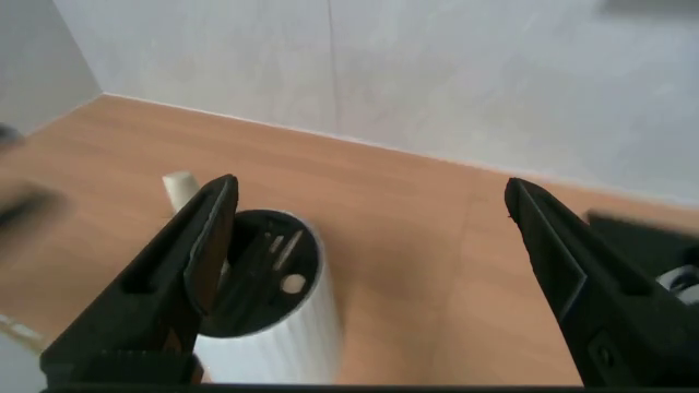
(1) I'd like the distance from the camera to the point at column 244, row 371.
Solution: Along the camera's viewing axis, the point at column 244, row 371 is 29.5 cm out.
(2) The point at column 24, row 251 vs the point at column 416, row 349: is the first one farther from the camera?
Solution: yes
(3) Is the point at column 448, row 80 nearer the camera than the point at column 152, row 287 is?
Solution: no
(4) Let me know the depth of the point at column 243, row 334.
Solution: The range from the camera to the point at column 243, row 334 is 27.3 cm.
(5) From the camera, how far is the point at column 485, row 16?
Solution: In this image, the depth of the point at column 485, row 16 is roughly 55.8 cm.
